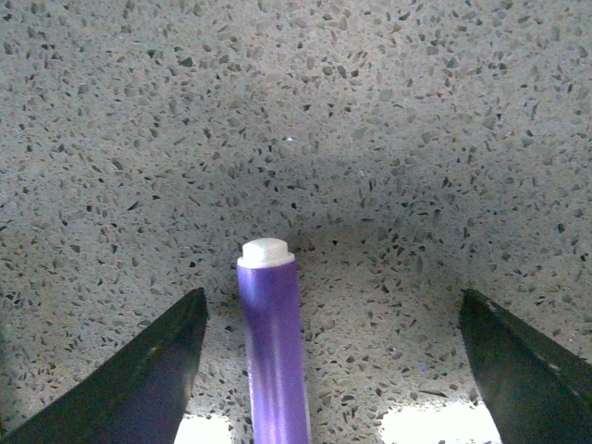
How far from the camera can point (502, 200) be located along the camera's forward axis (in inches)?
3.95

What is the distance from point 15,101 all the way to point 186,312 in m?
0.08

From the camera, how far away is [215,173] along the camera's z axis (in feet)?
0.34

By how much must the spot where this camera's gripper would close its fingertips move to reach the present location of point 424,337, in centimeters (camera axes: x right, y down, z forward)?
(2.7, 0.9, 0.2)

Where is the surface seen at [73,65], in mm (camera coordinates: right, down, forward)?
(-63, -46, 103)

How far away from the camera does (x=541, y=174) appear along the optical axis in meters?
0.10

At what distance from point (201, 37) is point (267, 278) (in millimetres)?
68

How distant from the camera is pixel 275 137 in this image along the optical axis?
10.2 cm

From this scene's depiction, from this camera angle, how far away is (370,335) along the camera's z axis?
104 millimetres

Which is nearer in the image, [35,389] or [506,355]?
[506,355]

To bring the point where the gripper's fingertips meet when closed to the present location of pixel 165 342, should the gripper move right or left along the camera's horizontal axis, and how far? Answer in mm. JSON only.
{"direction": "left", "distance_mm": 36}

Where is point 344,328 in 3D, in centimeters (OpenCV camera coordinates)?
(1.4, 2.9, 10.4)

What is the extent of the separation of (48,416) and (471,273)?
0.10 meters

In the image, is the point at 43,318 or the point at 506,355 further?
the point at 43,318

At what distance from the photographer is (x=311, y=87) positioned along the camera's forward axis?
0.329 feet

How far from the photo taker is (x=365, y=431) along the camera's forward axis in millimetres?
106

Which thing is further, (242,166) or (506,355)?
(242,166)

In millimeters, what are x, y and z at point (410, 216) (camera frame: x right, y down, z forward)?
(31, -3, 102)

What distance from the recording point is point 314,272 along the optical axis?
104 millimetres

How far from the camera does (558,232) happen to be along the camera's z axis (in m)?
0.10

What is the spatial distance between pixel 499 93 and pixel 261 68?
0.07 meters

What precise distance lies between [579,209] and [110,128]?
5.18 inches

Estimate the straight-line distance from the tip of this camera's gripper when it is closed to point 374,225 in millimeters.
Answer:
25

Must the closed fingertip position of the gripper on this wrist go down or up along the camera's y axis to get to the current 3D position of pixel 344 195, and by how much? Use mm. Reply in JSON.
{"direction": "up", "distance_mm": 30}
